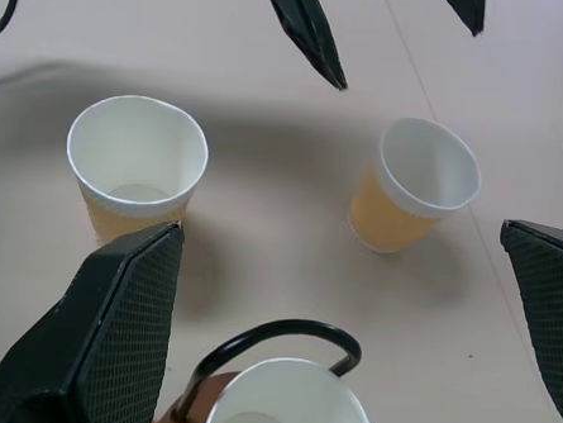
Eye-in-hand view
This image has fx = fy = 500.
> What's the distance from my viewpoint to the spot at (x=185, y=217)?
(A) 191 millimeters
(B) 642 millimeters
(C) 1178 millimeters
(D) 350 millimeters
D
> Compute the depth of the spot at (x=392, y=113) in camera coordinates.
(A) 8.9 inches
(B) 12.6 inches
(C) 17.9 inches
C
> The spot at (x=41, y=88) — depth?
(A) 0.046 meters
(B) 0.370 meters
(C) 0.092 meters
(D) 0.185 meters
B
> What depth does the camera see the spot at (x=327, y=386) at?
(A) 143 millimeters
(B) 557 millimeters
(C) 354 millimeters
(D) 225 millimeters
D
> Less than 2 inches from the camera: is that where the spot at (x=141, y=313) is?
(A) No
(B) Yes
A
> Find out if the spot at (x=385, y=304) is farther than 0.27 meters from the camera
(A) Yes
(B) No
A
